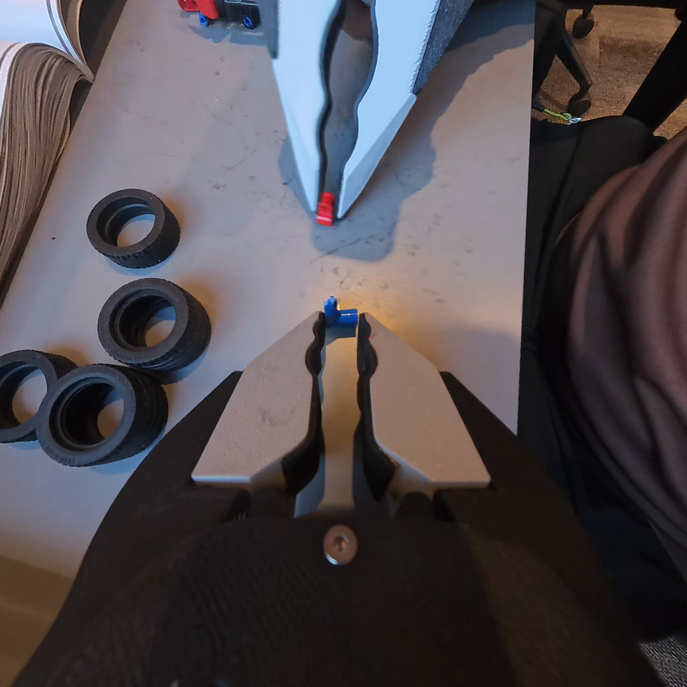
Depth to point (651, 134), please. around 10.2 inches
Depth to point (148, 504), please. around 2.3 inches
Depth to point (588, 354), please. around 7.6 inches
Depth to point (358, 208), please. around 6.8 inches
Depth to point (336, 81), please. around 7.7 inches
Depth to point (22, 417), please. around 5.6 inches
